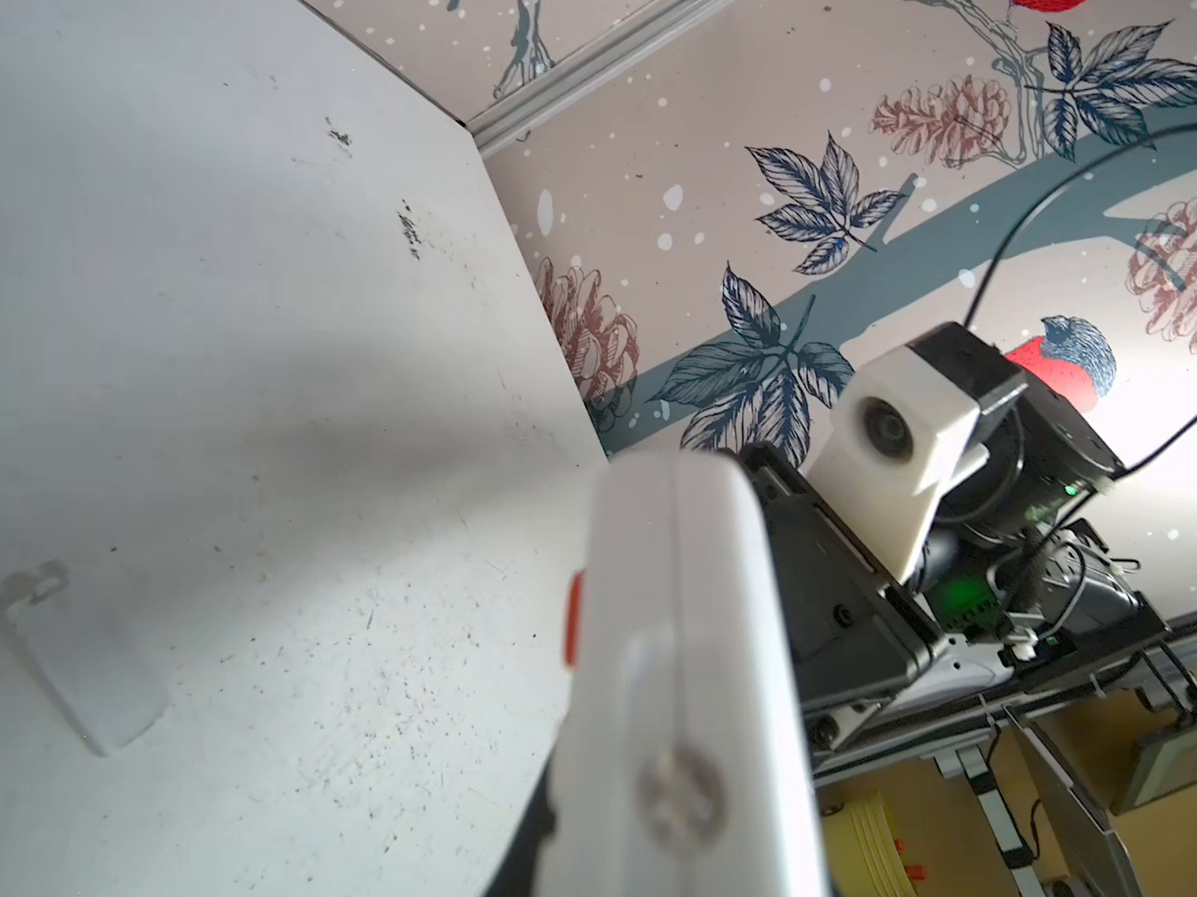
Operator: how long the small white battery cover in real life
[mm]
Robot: 64
